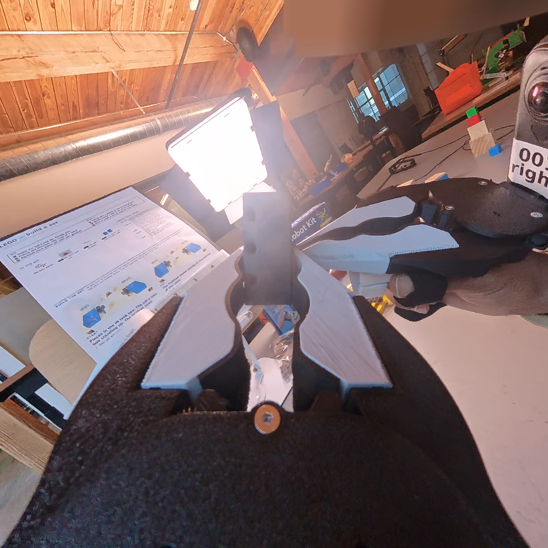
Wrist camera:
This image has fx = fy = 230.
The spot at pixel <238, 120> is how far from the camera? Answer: about 53.4 centimeters
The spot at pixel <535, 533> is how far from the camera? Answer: about 17.7 centimeters
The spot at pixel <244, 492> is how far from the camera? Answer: about 4.2 centimeters
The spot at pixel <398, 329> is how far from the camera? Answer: about 41.7 centimeters
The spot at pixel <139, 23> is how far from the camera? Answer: about 266.3 centimeters
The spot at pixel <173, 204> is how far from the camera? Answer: about 315.7 centimeters
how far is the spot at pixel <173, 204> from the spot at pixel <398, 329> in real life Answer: about 334.4 centimeters
